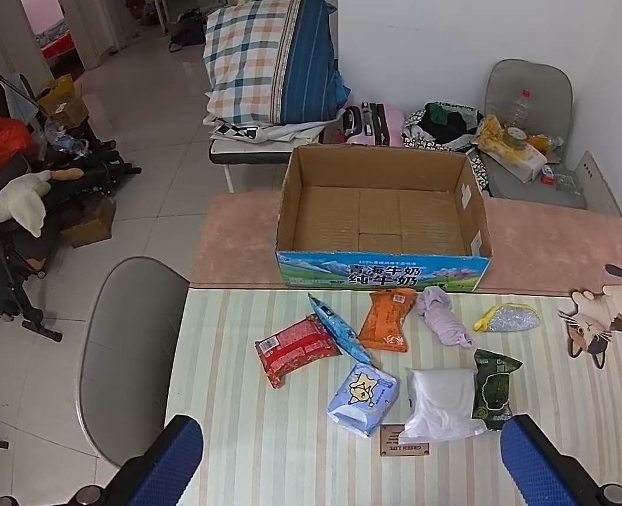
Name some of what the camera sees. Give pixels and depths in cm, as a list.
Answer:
- open brown cardboard box [384,217]: 69.7 cm
- white plastic bag [440,404]: 43.9 cm
- dark green bag [494,391]: 45.5 cm
- rolled purple cloth [443,317]: 52.8 cm
- light blue tissue pack [364,400]: 47.8 cm
- small shiny silver pouch [508,318]: 52.9 cm

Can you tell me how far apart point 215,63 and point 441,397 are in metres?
1.349

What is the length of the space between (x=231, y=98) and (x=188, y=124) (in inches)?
46.41

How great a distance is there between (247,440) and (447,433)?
296 millimetres

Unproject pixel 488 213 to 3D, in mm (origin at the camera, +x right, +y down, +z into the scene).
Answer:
(369, -93, 698)

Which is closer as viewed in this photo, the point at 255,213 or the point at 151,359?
the point at 151,359

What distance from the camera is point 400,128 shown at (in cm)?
123.9

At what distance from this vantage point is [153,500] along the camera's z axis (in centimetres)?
7.3

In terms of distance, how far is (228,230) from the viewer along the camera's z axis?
0.720 metres

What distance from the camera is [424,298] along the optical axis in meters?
0.564

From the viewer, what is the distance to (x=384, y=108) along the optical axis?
4.364 ft

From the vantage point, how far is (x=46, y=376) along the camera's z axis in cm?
132.3

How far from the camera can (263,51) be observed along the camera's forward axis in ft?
3.872

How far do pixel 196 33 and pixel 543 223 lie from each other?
146.99 inches

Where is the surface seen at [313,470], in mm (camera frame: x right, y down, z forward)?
(-3, 311, 454)

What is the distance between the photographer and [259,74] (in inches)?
47.50

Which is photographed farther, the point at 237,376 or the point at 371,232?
the point at 371,232

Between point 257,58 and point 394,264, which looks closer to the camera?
point 394,264
